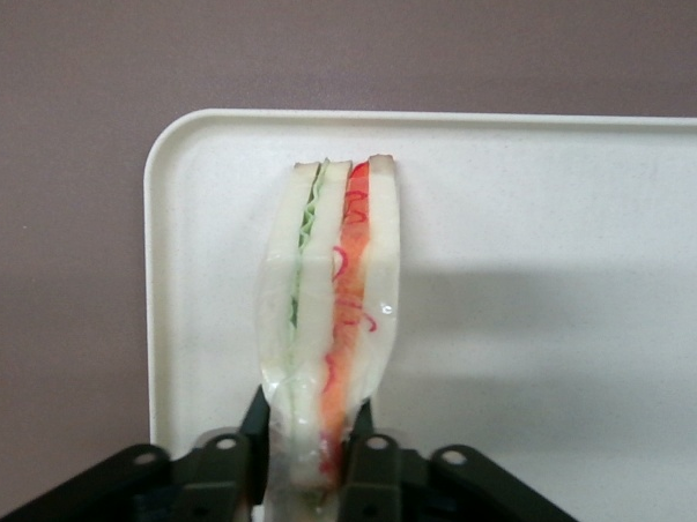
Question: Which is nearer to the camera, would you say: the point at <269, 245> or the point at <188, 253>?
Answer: The point at <269, 245>

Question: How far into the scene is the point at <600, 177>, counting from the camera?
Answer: About 0.204 m

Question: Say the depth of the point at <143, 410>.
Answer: About 0.234 m

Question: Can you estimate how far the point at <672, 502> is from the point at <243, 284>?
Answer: About 0.235 m

